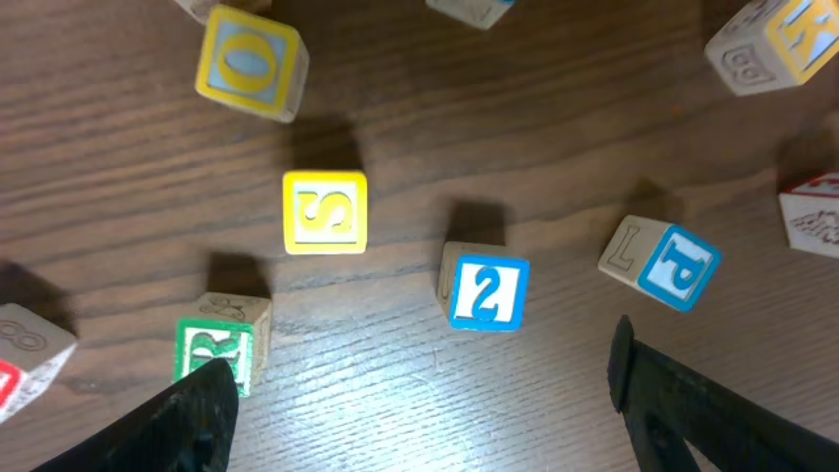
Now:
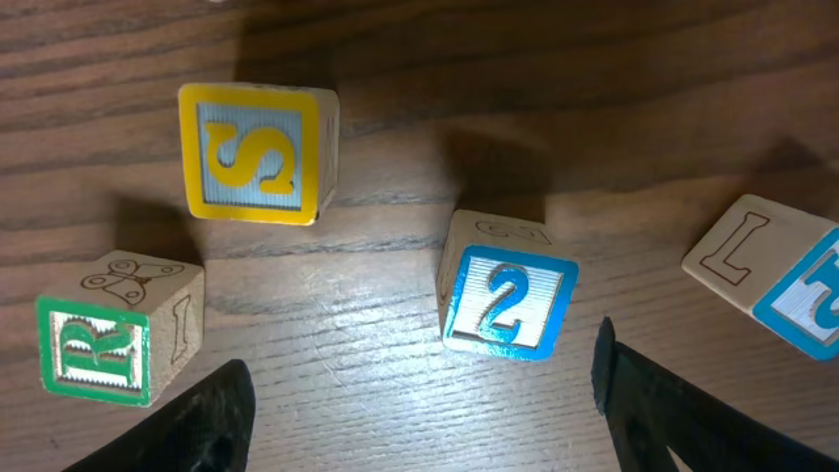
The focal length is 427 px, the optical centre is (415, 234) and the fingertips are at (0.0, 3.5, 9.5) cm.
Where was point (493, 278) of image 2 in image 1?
[478, 276]
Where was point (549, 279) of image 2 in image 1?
[513, 274]
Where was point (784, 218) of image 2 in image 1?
[646, 225]
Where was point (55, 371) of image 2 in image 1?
[183, 374]
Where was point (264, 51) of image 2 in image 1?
[312, 151]
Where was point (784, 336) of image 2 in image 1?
[660, 298]
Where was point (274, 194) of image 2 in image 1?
[340, 234]
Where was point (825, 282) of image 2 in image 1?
[674, 260]
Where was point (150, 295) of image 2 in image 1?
[247, 314]
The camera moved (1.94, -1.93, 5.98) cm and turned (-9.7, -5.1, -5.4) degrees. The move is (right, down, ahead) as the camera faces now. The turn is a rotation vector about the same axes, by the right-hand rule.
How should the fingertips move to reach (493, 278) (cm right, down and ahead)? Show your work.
In image 1: (478, 276)
Lens distortion: small
Without the rotation = (478, 276) rotated by (9.7, 5.1, 5.4) degrees = (516, 211)
Shift in y = 211 − 278 = -67 px
Pixels from centre = 211 − 234 = -23 px
Depth = (focal length × move down − pixels from centre × move ahead) / shift = (427 × (-1.93) − (-23) × 5.98) / (-67) = (-824.11 − (-137.54)) / (-67) = -686.57 / (-67) = 10.2 cm
Right of the camera = (x − centre x) × depth / focal length = (493 − 415) × 10.2 / 427 = 1.9 cm
Down from the camera = (y − centre y) × depth / focal length = (278 − 234) × 10.2 / 427 = 1.1 cm
Offset = (right, down, depth) − fingertips = (1.9, 1.1, 10.2) − (0.0, 3.5, 9.5) = (1.9, -2.4, 0.7) cm
If I closed now, would that point be between the fingertips? no
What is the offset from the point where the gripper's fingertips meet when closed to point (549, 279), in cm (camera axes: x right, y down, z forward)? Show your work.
In image 1: (513, 274)
Lens distortion: small
Without the rotation = (513, 274) rotated by (9.7, 5.1, 5.4) degrees = (553, 213)
Shift in y = 213 − 279 = -66 px
Pixels from centre = 213 − 234 = -21 px
Depth = (focal length × move down − pixels from centre × move ahead) / shift = (427 × (-1.93) − (-21) × 5.98) / (-66) = (-824.11 − (-125.58)) / (-66) = -698.53 / (-66) = 10.6 cm
Right of the camera = (x − centre x) × depth / focal length = (549 − 415) × 10.6 / 427 = 3.3 cm
Down from the camera = (y − centre y) × depth / focal length = (279 − 234) × 10.6 / 427 = 1.1 cm
Offset = (right, down, depth) − fingertips = (3.3, 1.1, 10.6) − (0.0, 3.5, 9.5) = (3.3, -2.4, 1.1) cm
If I closed now, would that point be between the fingertips? no
